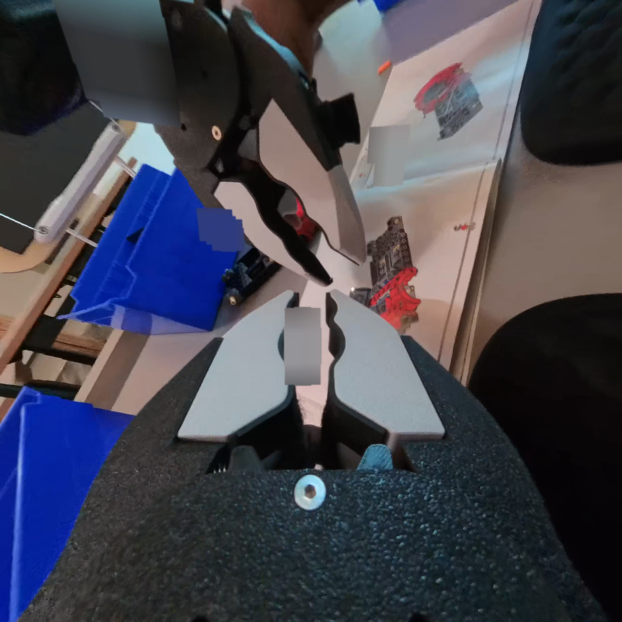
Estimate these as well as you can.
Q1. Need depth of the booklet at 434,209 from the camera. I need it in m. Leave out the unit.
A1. 0.172

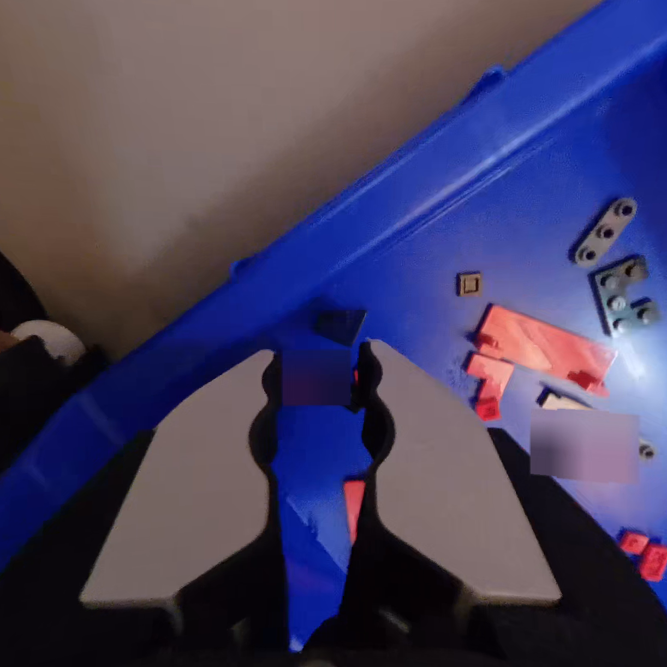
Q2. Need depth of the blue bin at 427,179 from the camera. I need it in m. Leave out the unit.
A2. 0.110

